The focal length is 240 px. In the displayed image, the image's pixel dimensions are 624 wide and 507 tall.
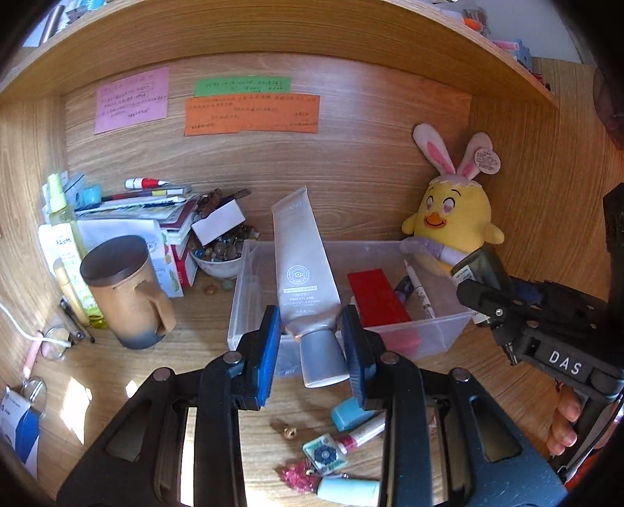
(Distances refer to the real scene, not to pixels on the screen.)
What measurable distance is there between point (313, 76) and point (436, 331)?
38.3 cm

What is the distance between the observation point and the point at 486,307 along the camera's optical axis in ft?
0.399

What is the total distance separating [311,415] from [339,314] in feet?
0.464

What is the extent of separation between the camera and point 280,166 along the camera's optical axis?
1.198 feet

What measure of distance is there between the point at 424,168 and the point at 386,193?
0.098m

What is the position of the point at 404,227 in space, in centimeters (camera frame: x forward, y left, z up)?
(45.5, -18.5, 5.1)

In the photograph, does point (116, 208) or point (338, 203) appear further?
point (338, 203)

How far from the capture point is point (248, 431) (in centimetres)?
16.8

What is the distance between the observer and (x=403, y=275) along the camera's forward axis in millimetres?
357

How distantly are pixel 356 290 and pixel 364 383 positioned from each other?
9.40 inches

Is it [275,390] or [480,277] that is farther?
[275,390]

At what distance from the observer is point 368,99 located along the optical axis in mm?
330

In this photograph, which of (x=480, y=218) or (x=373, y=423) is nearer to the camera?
(x=373, y=423)

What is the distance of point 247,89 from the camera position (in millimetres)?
286

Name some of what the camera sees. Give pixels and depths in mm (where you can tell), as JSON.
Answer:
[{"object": "pen", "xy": [419, 291], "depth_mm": 310}, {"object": "silver tube", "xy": [304, 272], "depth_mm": 139}, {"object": "red box", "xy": [376, 296], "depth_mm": 293}, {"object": "clear bin", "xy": [449, 324]}]

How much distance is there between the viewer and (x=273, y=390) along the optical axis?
211 mm

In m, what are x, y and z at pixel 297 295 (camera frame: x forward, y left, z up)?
(0.132, 0.008, -0.023)

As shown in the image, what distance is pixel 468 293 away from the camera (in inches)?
5.36
